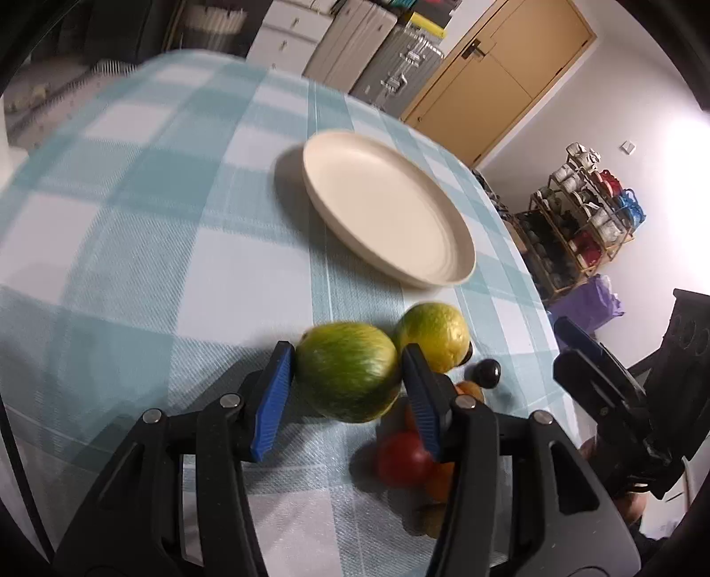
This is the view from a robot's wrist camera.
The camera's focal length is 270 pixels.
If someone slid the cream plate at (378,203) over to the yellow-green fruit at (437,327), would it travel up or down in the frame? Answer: down
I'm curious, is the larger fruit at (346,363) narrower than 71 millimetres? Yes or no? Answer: yes
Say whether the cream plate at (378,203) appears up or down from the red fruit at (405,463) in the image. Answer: up
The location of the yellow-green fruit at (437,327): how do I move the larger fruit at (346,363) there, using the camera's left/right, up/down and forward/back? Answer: 52 millimetres right, then 6 millimetres up, then 42 millimetres forward
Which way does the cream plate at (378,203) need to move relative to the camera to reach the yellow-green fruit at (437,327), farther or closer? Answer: closer
